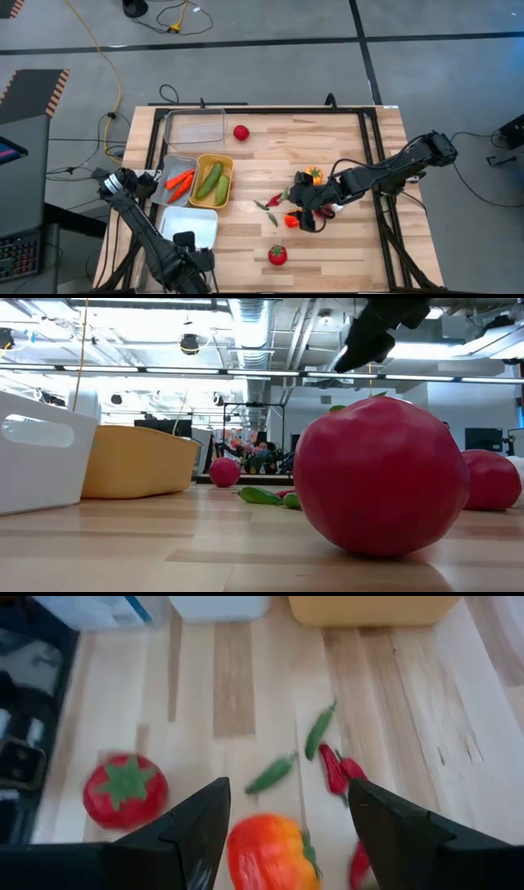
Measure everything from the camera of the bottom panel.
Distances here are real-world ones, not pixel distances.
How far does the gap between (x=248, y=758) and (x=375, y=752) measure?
0.13m

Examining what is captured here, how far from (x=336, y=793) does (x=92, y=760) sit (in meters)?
0.26

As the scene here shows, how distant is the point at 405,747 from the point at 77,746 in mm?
357

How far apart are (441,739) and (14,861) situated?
310 mm

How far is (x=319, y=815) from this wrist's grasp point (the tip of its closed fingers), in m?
0.15

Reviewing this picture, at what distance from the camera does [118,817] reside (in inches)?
8.15

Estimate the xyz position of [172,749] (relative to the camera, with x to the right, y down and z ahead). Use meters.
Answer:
(-0.103, 0.005, 0.287)

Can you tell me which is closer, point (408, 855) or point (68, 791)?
point (408, 855)

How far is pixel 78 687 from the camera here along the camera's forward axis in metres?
0.33

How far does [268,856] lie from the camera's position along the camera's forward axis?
17.5 centimetres

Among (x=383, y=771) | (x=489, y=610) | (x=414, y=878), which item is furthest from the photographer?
(x=489, y=610)

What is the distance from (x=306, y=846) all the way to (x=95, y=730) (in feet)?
0.88

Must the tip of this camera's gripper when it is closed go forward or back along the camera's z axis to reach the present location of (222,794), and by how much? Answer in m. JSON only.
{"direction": "back", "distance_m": 0.019}

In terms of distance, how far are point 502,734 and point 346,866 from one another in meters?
0.20

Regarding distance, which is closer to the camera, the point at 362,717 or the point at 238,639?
the point at 362,717

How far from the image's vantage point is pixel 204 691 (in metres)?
0.31

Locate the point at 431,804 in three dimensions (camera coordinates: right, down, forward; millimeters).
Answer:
(152, 55, 244)

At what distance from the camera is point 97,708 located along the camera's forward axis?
0.32 m

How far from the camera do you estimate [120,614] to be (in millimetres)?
322

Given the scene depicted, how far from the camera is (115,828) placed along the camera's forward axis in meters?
0.21

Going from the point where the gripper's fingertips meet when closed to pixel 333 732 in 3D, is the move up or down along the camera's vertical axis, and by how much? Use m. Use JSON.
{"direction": "up", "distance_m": 0.032}

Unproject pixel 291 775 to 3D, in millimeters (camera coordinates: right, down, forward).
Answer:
(24, 31, 265)

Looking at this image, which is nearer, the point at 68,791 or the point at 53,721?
the point at 68,791

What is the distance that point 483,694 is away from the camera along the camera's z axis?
0.28m

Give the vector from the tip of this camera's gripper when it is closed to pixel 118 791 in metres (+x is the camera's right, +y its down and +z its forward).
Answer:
(-0.128, 0.018, 0.100)

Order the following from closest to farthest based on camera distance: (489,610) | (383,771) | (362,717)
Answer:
(383,771)
(362,717)
(489,610)

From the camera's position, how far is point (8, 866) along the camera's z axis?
0.117 feet
